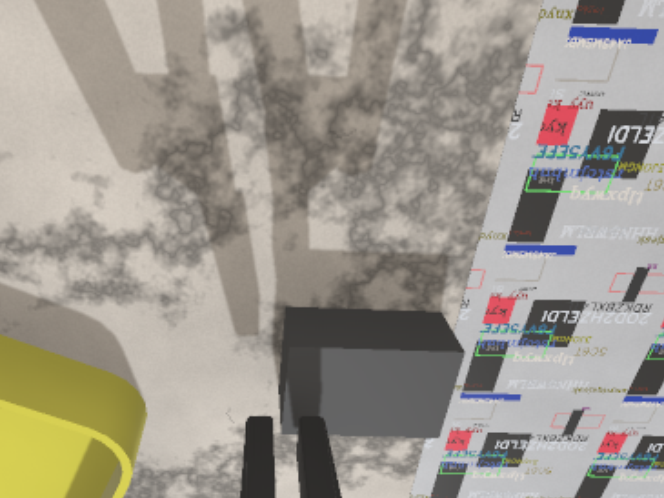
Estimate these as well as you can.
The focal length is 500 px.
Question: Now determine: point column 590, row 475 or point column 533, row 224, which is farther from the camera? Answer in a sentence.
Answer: Of point column 590, row 475 and point column 533, row 224, the more remote from the camera is point column 590, row 475.

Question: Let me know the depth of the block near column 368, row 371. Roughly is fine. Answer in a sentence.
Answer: The camera is separated from the block near column 368, row 371 by 14 cm.

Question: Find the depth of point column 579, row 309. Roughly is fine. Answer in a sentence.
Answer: The distance between the lens and point column 579, row 309 is 16 cm.

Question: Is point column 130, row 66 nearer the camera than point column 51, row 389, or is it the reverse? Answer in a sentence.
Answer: Checking point column 130, row 66 against point column 51, row 389, the one with less depth is point column 130, row 66.

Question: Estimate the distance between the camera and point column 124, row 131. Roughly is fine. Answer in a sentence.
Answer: Seen from the camera, point column 124, row 131 lies at a depth of 12 cm.

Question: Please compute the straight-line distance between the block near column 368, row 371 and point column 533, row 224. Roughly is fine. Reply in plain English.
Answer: Straight-line distance, the block near column 368, row 371 to point column 533, row 224: 6 cm.

